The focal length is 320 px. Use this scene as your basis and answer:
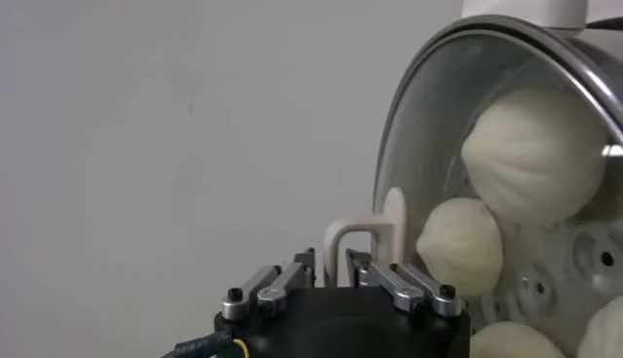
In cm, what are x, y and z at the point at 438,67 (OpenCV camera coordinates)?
(8.4, -7.7, 21.6)

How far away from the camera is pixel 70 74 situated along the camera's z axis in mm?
440

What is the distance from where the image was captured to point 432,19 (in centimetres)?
45.4

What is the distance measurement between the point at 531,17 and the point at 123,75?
48.2cm

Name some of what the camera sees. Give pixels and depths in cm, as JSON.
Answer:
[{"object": "steamed baozi", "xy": [531, 146], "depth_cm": 15.7}]

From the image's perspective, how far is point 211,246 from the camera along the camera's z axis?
47.5cm

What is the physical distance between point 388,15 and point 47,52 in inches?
18.78

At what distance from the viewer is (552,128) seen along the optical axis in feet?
0.509

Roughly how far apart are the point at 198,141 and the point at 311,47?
209 millimetres

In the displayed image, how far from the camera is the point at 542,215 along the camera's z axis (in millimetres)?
166

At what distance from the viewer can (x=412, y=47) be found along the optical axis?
1.498 ft

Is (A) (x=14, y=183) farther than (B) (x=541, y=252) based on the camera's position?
Yes

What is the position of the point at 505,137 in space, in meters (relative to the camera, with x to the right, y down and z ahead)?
(0.099, -0.023, 0.165)

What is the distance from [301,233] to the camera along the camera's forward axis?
47.7cm

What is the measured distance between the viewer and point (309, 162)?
0.467 m

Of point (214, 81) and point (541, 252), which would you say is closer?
point (541, 252)

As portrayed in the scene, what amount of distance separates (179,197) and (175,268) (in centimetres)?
10.7

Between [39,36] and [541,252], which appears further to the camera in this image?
[39,36]
